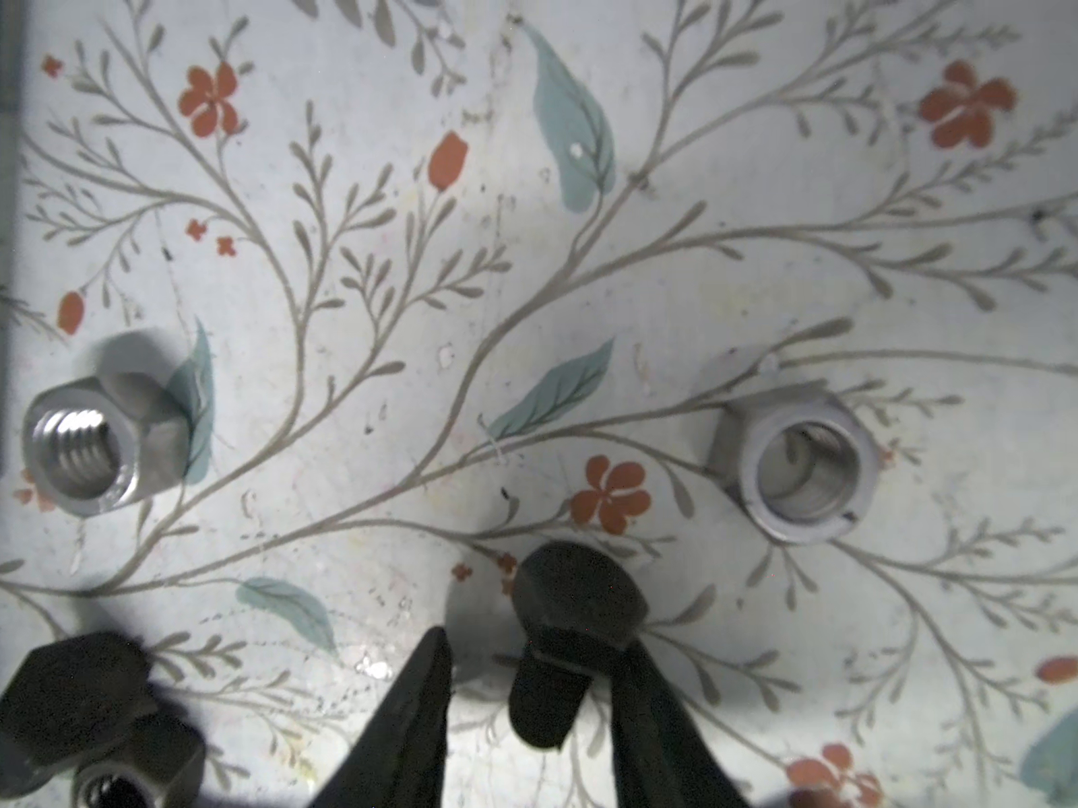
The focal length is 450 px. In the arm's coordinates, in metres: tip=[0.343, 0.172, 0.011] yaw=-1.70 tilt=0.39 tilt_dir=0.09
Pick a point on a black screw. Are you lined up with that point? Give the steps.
Black screw: pixel (576, 601)
Spot straight below the gripper: (525, 652)
Offset right in the image ≈ 0.010 m
Offset up in the image ≈ 0.017 m
Image right, in the arm's axes = (cos(yaw), sin(yaw)) = (cos(-1.70), sin(-1.70)) = (-0.129, -0.992)
Image up, in the arm's axes = (-sin(yaw), cos(yaw)) = (0.992, -0.129)
Move = offset right × image right + offset up × image up = 0.010 × (-0.129, -0.992) + 0.017 × (0.992, -0.129) = (0.016, -0.012) m
Goal = tip + move = (0.343, 0.172) + (0.016, -0.012) = (0.359, 0.160) m
Length of the move = √(0.016² + (-0.012)²) = 0.02000 m
Lined up (within 0.02 m)? 0.02000 ≥ 0.02, so no
